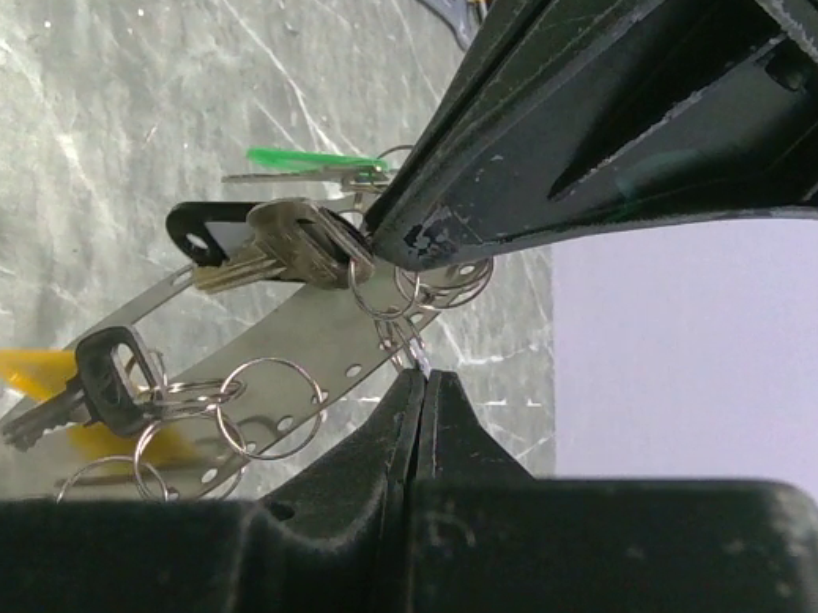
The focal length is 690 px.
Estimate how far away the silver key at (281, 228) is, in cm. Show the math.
Actual span ≈ 1.8 cm
Edges: (281, 201), (283, 278)
Apparent span = √((283 - 281)² + (278 - 201)²) = 77 px
Distance = focal length × actual span / apparent span = 690 × 1.8 / 77 = 16.1 cm
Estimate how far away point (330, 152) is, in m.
0.389
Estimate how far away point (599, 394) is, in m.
0.764
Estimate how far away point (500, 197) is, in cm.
13.1
